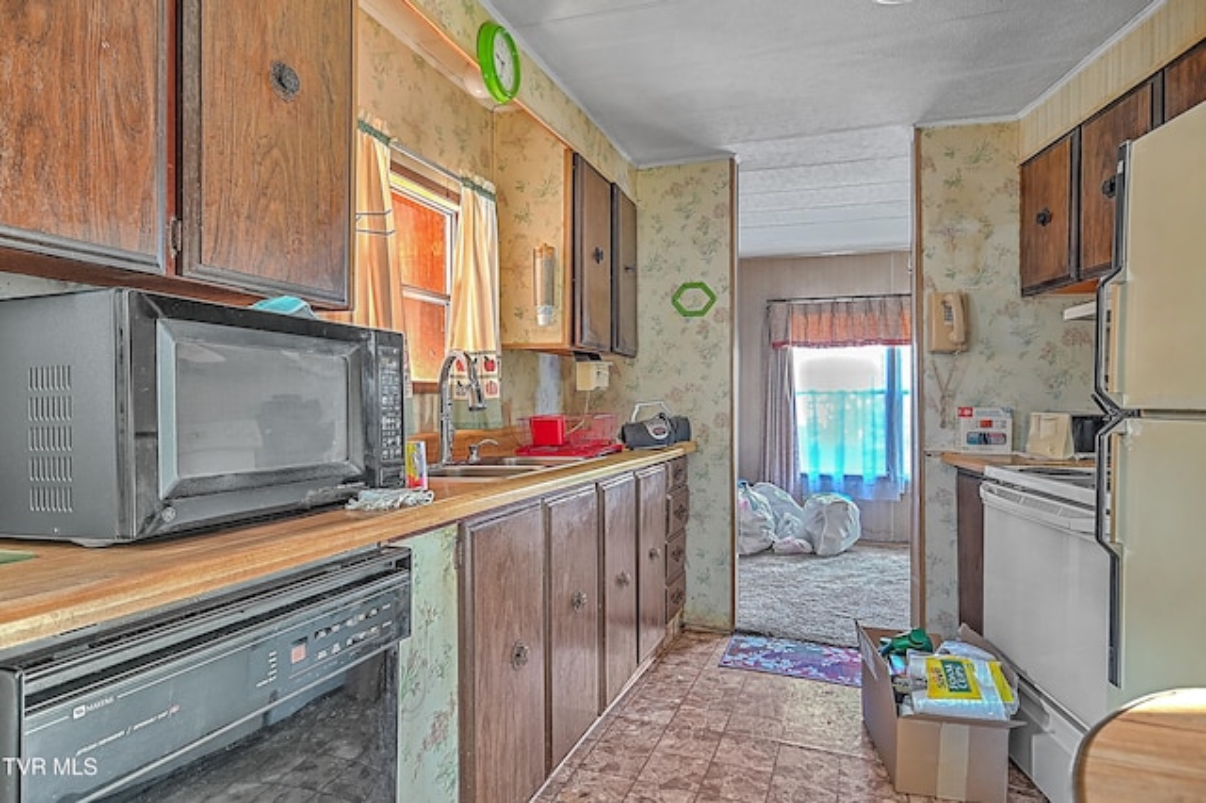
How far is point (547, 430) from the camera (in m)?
2.939
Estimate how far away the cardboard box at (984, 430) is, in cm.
323.0
